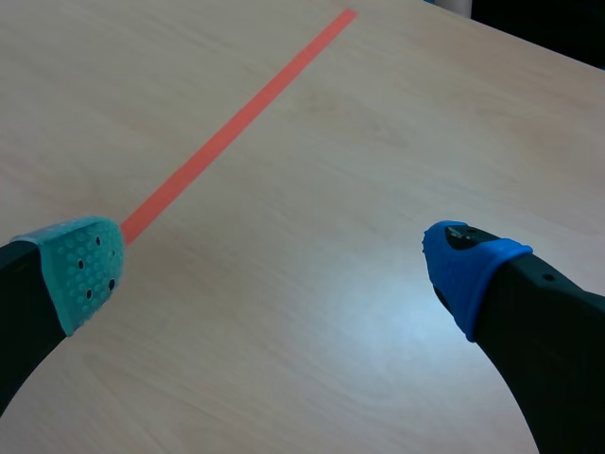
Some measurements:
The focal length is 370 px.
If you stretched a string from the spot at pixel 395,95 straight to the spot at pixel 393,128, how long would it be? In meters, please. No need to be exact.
Straight line: 0.06 m.
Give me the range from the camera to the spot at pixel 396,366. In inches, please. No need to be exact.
About 11 in from the camera.
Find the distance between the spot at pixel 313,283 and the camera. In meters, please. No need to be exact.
0.31 m or so.
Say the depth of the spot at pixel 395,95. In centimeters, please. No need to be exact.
Looks like 44 cm.
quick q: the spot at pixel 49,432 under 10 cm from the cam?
No
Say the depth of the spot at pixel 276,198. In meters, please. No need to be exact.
About 0.35 m.
